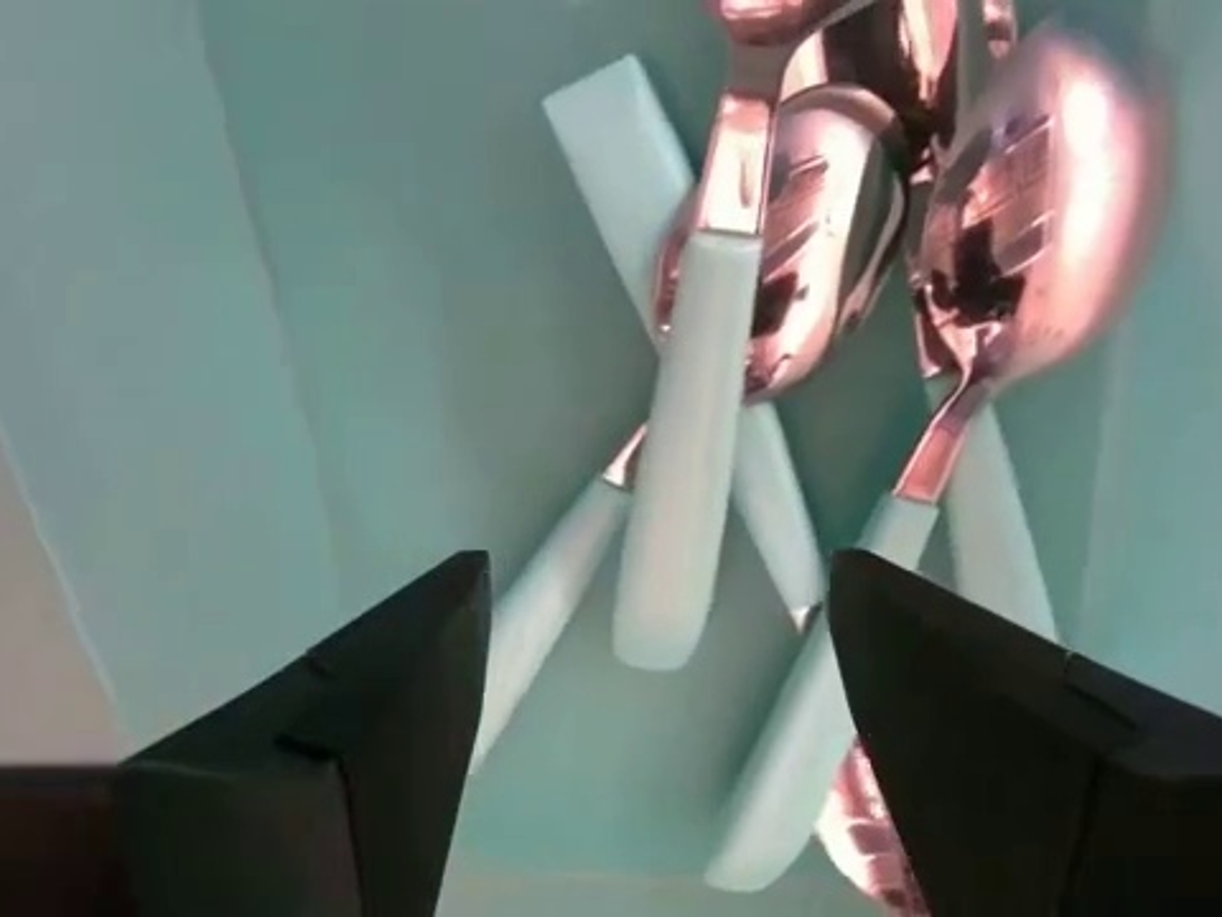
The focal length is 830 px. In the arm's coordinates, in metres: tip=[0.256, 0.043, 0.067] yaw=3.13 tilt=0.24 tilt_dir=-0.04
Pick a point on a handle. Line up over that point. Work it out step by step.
Handle: pixel (688, 459)
Where the gripper would land: (716, 488)
Gap right in the picture ≈ -0.004 m
Gap up in the picture ≈ 0.006 m
Picture right, in the arm's axes = (cos(yaw), sin(yaw)) = (cos(3.13), sin(3.13)) = (-1.000, 0.012)
Picture up, in the arm's axes = (-sin(yaw), cos(yaw)) = (-0.012, -1.000)
Move = gap right × picture right + gap up × picture up = -0.004 × (-1.000, 0.012) + 0.006 × (-0.012, -1.000) = (0.004, -0.006) m
Goal = tip + move = (0.256, 0.043) + (0.004, -0.006) = (0.260, 0.037) m
Distance to move = √(0.004² + (-0.006)²) = 0.007 m
Lined up to begin with (within 0.02 m)? 0.007 < 0.02, so yes
